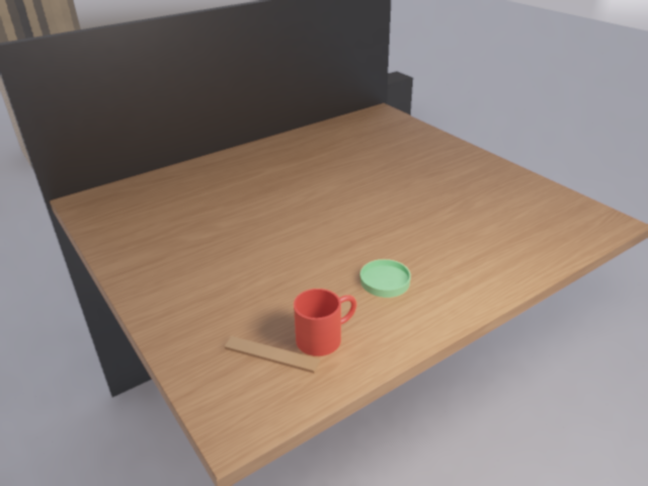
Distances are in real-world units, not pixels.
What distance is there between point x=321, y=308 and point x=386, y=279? 0.168m
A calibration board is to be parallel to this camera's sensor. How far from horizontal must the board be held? 55 deg
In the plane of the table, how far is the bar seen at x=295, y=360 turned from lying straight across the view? 21 deg
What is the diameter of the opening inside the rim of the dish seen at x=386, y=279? 0.087m
